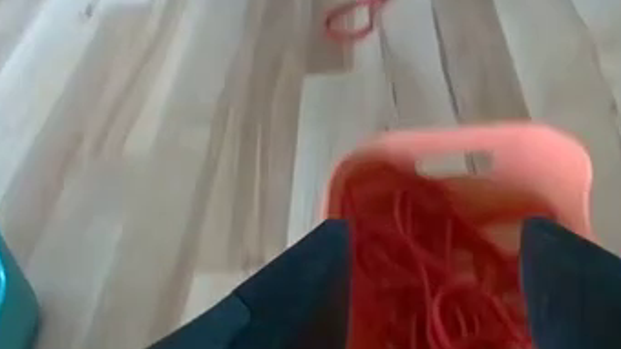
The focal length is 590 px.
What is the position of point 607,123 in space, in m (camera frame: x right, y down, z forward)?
(0.160, -0.027, 0.300)

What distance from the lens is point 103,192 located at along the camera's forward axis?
0.342 m

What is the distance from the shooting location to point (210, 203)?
320 mm

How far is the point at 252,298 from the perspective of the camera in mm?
75

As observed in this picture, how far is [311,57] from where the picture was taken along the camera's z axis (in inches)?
15.39

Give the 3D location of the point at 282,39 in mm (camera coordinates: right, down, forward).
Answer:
(-19, -94, 412)

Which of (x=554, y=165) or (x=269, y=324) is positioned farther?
(x=554, y=165)

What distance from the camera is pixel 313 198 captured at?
0.308 m

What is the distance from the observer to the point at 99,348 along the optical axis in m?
0.275

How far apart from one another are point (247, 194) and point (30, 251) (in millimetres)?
112

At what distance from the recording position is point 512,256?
247 mm

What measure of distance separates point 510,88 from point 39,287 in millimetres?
269

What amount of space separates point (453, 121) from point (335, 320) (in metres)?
0.255

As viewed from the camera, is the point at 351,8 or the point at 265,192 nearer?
the point at 265,192

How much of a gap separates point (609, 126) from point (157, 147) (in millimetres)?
255

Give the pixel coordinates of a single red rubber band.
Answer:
(360, 2)

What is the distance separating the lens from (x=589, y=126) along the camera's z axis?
11.90 inches

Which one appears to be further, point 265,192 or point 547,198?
point 265,192
